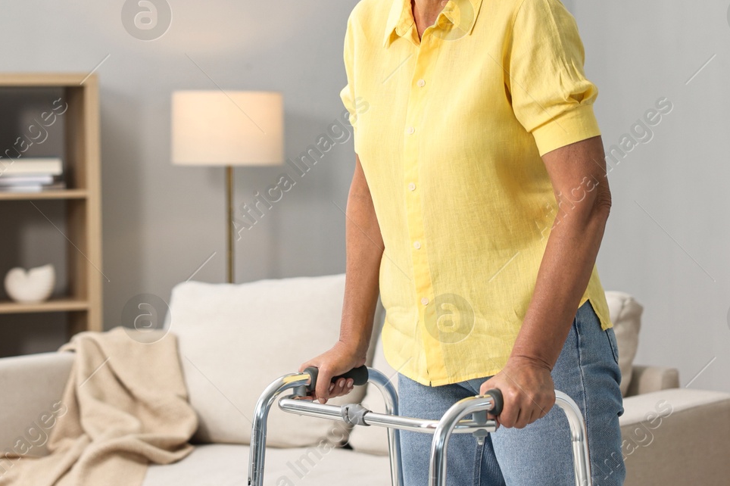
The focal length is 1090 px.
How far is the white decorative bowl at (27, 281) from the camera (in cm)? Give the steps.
Edges: (4, 282), (55, 282)
Actual size ~ 16.8 cm
Apparent size = 55 - 4 = 51 px
Distance = focal length * actual size / apparent size = 1090 * 16.8 / 51 = 359.1 cm
